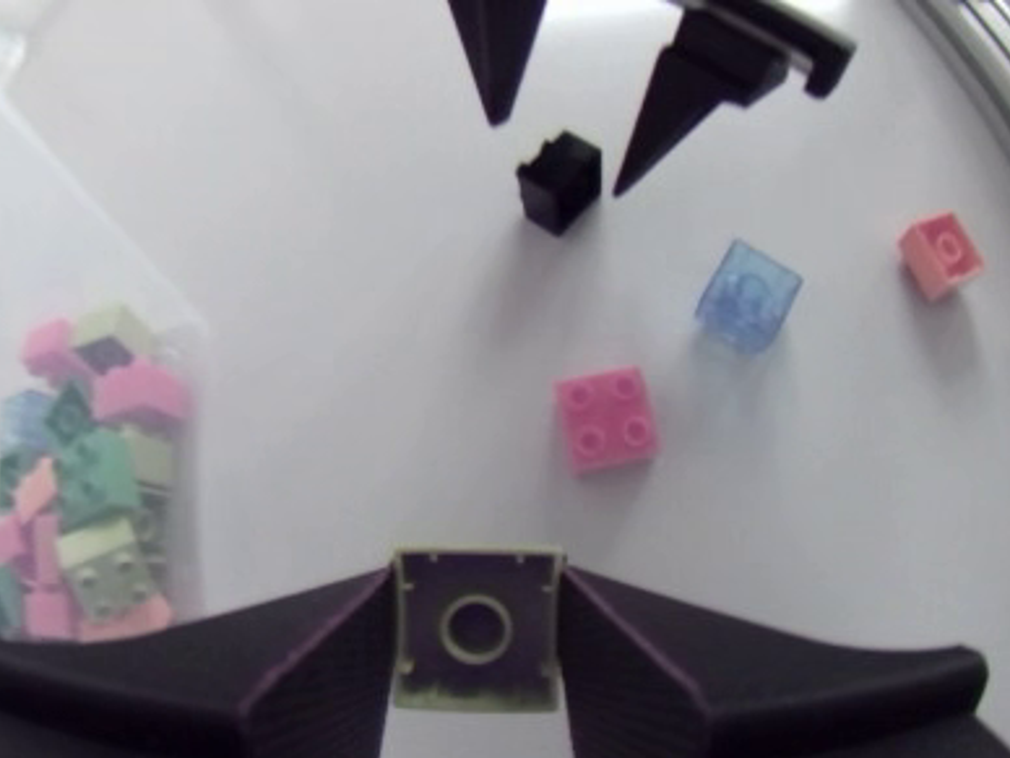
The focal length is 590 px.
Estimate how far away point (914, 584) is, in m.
0.181
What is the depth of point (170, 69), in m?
0.329
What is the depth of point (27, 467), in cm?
13.4
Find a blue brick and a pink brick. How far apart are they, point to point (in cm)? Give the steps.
Blue brick: pixel (748, 293), depth: about 19.9 cm
Pink brick: pixel (605, 418), depth: about 19.8 cm
Offset in the image plane: about 7.3 cm
Depth offset = 19.9 - 19.8 = 0.1 cm
Distance = sqrt(offset in the image plane^2 + depth offset^2) = sqrt(7.3^2 + 0.1^2) = 7.3 cm
